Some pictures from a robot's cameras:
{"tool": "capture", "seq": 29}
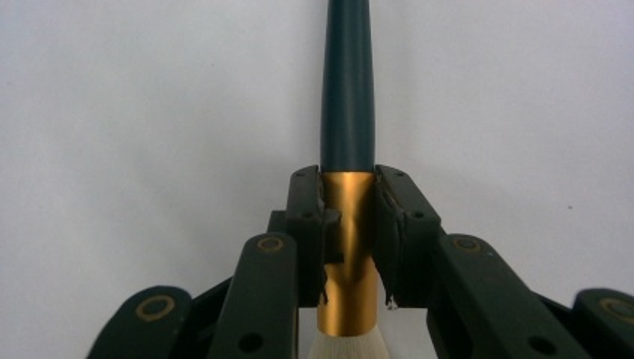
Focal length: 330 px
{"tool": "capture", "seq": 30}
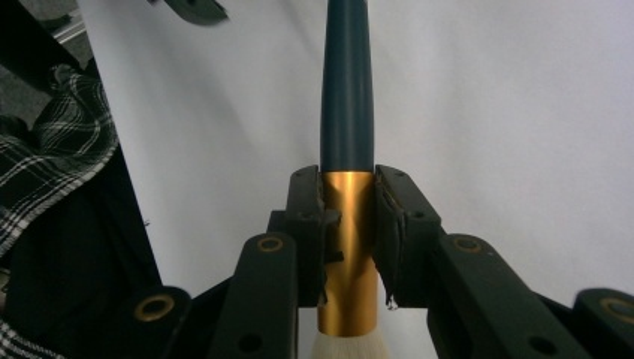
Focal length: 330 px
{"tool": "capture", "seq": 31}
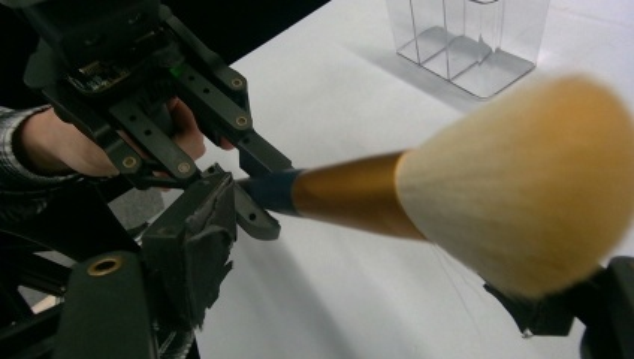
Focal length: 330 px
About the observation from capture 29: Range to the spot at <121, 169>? The camera is 13.3 centimetres from the spot at <121, 169>.
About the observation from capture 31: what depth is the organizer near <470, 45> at Approximately 24.6 centimetres.
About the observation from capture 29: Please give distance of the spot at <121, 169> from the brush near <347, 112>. Just about 9.9 centimetres.
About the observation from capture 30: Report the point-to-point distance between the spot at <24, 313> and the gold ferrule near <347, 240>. 21.0 centimetres or so.
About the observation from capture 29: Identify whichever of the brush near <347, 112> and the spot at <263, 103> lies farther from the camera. The spot at <263, 103> lies farther out.
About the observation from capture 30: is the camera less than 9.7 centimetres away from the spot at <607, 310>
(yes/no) Yes
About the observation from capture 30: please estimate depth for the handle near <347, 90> Roughly 9.3 centimetres from the viewpoint.
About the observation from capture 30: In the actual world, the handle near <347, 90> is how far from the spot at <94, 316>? Estimated: 20.2 centimetres.
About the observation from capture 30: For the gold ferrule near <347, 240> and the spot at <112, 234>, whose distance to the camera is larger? The spot at <112, 234> is farther.
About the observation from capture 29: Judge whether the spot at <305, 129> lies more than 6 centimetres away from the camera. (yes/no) Yes
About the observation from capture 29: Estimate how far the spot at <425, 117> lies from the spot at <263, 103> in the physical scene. About 6.3 centimetres.
